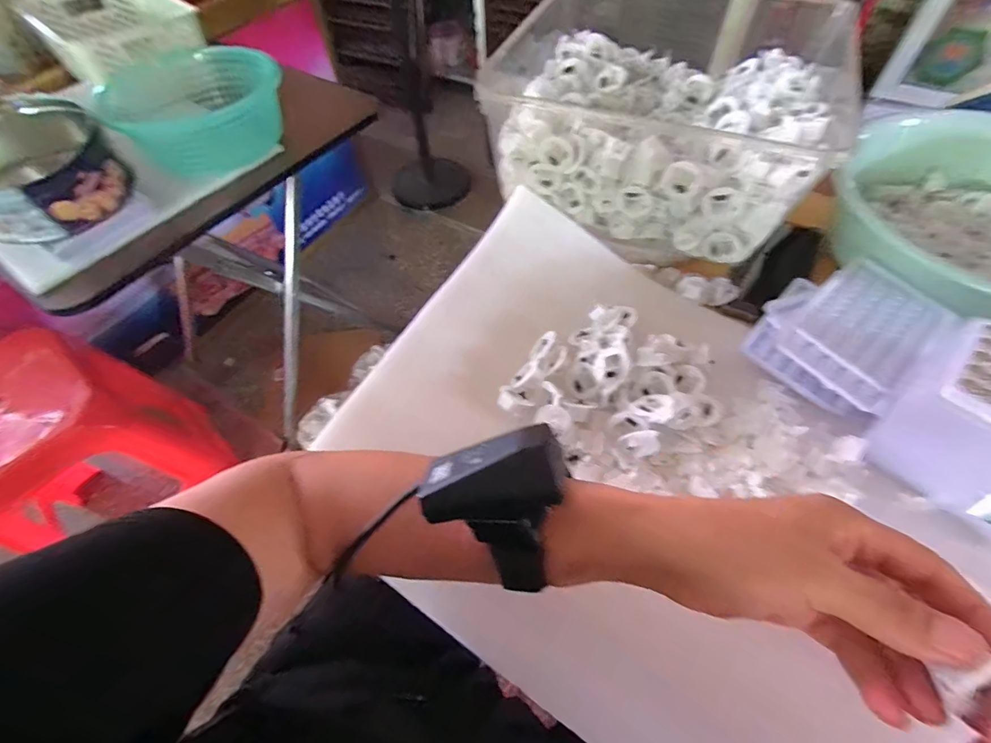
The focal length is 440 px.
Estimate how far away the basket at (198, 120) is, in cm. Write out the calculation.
Edge pixels: (91, 111), (281, 111)
Real size ≈ 28.5 cm
Size in pixels = 281 - 91 = 190 px
Distance = focal length · real size / size in pixels = 440 · 28.5 / 190 = 66.0 cm
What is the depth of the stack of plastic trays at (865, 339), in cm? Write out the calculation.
Edge pixels: (767, 303), (898, 389)
Real size ≈ 14.3 cm
Size in pixels = √((898 - 767)² + (389 - 303)²) = 157 px
Distance = focal length · real size / size in pixels = 440 · 14.3 / 157 = 40.1 cm
